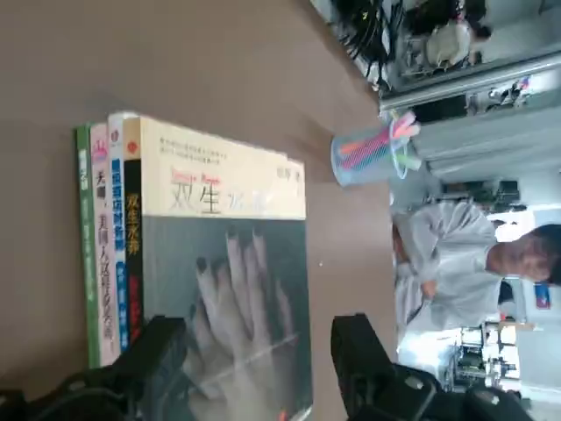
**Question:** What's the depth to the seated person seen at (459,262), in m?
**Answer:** Approximately 1.199 meters.

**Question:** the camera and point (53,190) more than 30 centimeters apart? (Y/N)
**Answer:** N.

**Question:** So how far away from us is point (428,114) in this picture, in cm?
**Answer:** Roughly 495.5 centimeters from the viewpoint.

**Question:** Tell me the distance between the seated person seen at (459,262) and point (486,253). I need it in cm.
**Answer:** It's about 10.3 centimeters.

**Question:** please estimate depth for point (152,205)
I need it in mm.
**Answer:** The depth is 175 millimeters.

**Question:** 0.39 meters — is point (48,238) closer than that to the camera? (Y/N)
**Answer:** Y.

